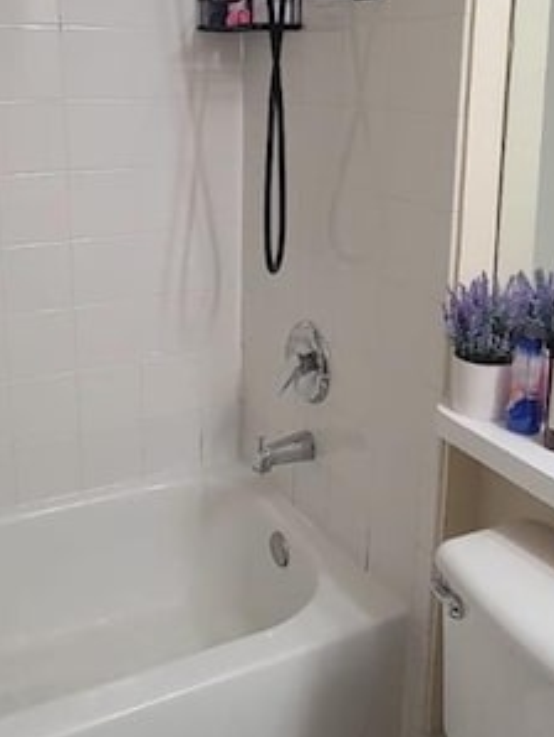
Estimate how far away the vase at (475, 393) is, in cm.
129.4
